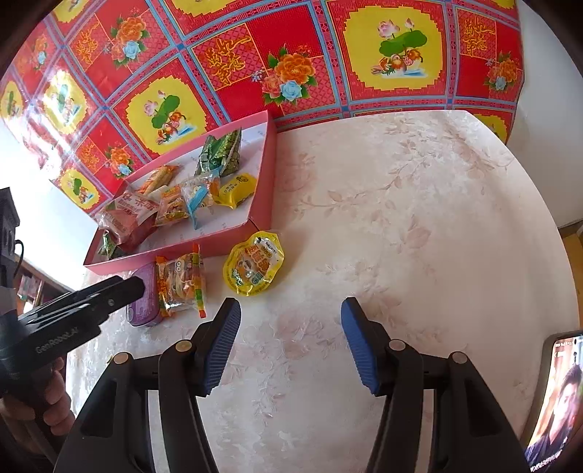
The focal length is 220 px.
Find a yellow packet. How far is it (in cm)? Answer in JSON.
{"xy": [251, 265], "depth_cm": 14.1}
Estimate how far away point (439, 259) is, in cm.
12.1
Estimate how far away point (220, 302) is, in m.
0.153
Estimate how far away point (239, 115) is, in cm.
23.8
